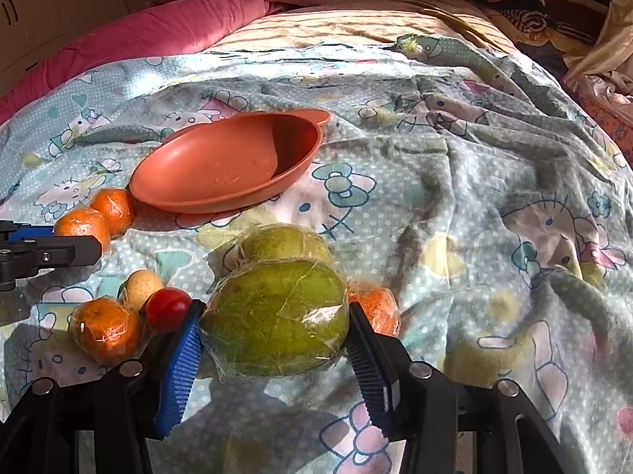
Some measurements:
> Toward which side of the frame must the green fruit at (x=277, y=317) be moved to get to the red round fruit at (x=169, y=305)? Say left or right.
Left
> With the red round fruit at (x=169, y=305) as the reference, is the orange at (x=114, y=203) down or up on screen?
Up
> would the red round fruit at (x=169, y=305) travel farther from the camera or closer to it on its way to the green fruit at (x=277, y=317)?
Closer
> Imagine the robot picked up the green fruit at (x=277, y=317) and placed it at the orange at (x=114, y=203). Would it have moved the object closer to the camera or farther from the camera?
Farther
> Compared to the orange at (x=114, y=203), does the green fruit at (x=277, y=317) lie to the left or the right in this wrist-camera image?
Right
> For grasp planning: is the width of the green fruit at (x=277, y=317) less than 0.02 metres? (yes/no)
No
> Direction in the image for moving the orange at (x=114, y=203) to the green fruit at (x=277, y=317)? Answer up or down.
Down
